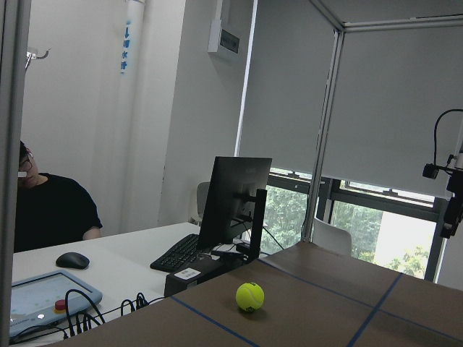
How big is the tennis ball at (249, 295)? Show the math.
Actual size ≈ 6.7 cm
Edge pixels: (249, 283), (249, 311)
Size in the image = 311 - 283 = 28 px
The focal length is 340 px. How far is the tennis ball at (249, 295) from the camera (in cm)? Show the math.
Distance from the camera = focal length · actual size / size in the image = 340 · 6.7 / 28 = 81.4 cm
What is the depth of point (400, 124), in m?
2.476
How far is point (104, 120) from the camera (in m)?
2.597
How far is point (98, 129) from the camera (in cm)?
262.4
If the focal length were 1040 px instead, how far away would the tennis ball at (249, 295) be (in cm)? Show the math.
Distance from the camera = focal length · actual size / size in the image = 1040 · 6.7 / 28 = 248.9 cm
